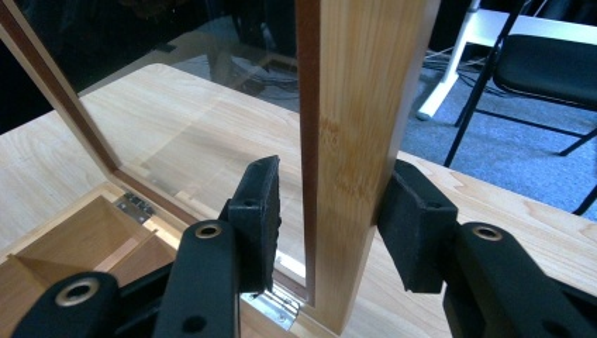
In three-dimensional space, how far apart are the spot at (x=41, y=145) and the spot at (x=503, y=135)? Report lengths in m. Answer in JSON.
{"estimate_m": 1.577}
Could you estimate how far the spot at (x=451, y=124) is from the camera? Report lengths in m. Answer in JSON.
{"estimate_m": 1.420}
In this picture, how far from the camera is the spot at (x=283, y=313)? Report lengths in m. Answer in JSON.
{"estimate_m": 0.185}
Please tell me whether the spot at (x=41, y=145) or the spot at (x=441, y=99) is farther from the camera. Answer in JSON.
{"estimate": "spot at (x=441, y=99)"}
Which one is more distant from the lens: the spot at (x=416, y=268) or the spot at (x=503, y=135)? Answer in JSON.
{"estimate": "spot at (x=503, y=135)"}
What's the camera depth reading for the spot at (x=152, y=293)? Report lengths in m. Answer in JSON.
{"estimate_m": 0.063}
